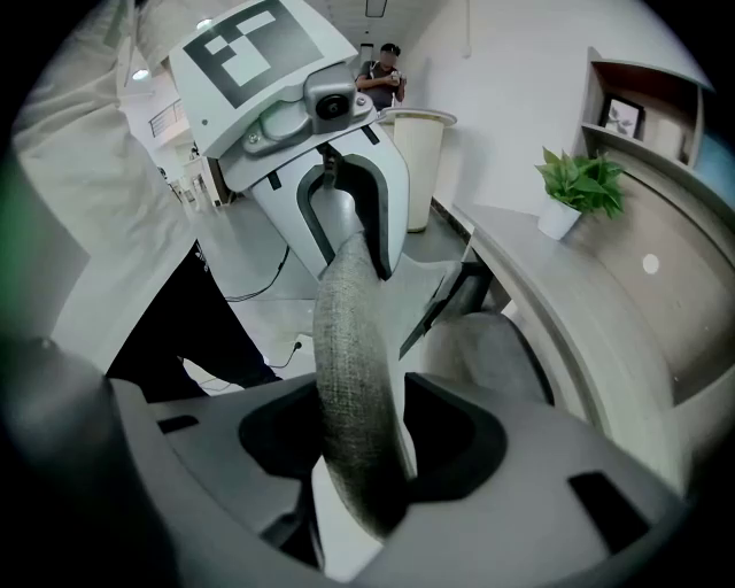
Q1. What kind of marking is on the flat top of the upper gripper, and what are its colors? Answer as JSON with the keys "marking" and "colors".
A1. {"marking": "square block-pattern marker", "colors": ["black", "white"]}

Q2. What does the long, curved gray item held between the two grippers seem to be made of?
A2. It seems to be made of woven fabric.

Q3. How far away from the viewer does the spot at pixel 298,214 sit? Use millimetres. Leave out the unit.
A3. 97

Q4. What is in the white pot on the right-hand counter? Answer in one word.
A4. Plant

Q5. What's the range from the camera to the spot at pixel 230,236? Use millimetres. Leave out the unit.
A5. 1491

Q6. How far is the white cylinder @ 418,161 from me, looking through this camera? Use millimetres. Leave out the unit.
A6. 853

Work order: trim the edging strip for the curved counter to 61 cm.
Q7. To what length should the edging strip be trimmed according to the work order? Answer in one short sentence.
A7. The edging strip should be trimmed to 61 cm.

